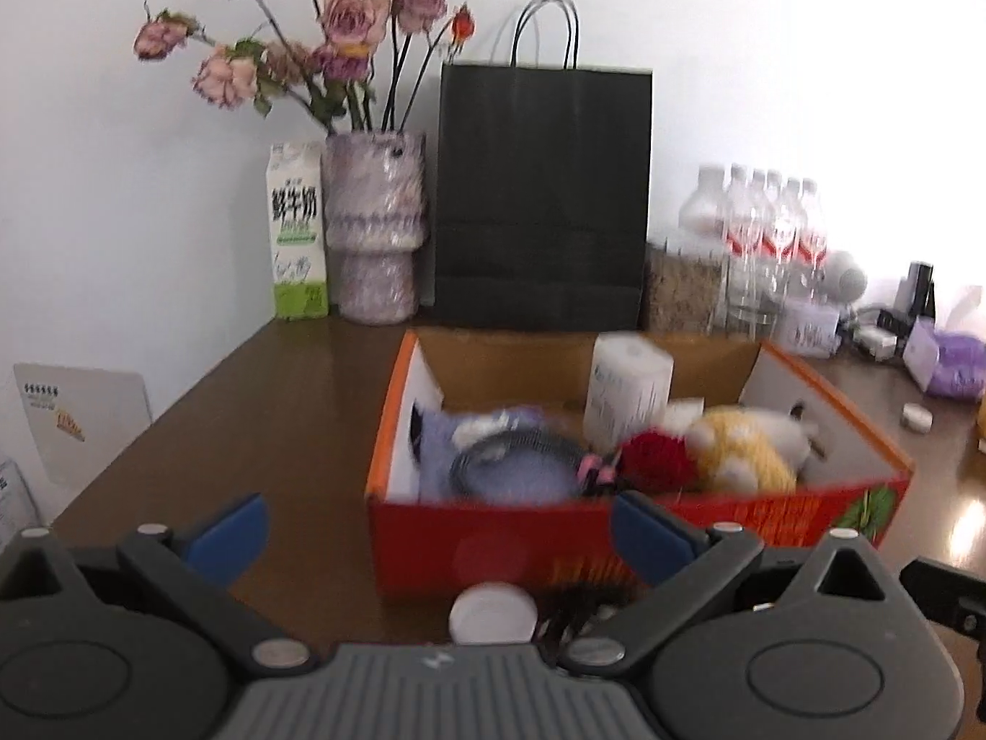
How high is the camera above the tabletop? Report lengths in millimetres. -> about 227mm
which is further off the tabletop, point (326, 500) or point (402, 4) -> point (402, 4)
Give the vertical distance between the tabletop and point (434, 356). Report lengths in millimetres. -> about 51mm
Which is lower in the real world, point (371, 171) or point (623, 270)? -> point (623, 270)
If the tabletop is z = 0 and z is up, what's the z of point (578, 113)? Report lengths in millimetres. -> about 268mm
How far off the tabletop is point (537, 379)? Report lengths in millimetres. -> about 31mm
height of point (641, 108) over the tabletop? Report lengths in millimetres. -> about 280mm
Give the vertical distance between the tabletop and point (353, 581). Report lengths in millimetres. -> about 0mm
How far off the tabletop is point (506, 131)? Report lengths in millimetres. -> about 242mm
